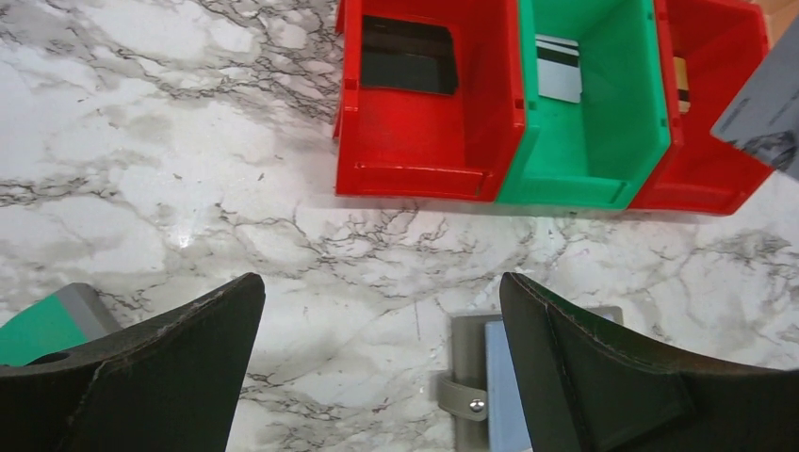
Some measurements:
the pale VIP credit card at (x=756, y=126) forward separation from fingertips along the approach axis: 3.9 in
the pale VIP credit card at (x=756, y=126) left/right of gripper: right
